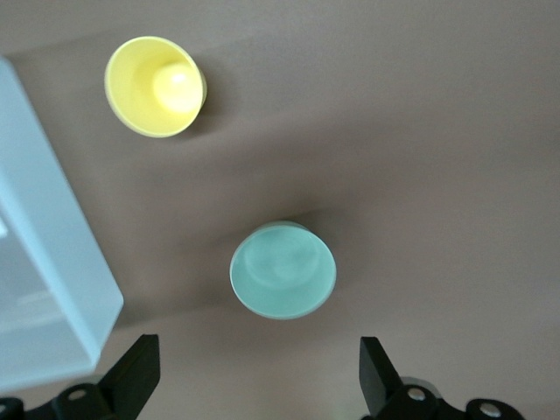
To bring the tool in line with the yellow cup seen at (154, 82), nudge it left.
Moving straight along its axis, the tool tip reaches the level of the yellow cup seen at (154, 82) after 0.197 m.
